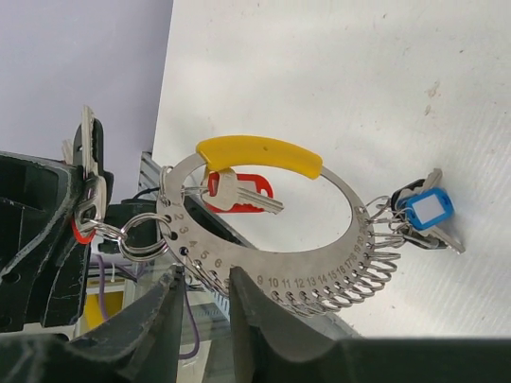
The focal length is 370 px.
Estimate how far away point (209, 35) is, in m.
0.546
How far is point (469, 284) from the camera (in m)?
0.244
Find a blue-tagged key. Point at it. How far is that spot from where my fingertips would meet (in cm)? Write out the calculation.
Where the fingertips would meet: pixel (206, 273), depth ≈ 14.9 cm
Blue-tagged key: pixel (428, 208), depth ≈ 23.8 cm
Ahead = object depth - fingertip depth = 23.8 - 14.9 = 8.9 cm
Right of the fingertips ≈ 14.4 cm
Down from the fingertips ≈ -3.1 cm
Straight-line distance = √(ahead² + right² + down²) = √(8.9² + 14.4² + (-3.1)²) = 17.2 cm
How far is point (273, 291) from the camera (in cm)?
16.9
